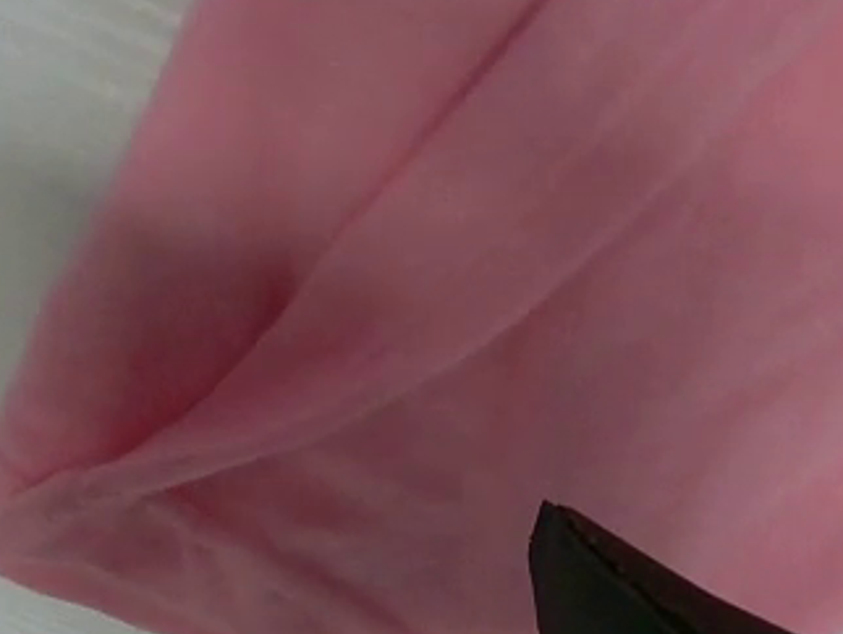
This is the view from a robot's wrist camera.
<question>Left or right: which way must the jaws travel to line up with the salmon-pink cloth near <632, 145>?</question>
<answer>Right</answer>
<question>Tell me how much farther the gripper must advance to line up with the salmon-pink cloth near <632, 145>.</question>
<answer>4.8cm</answer>
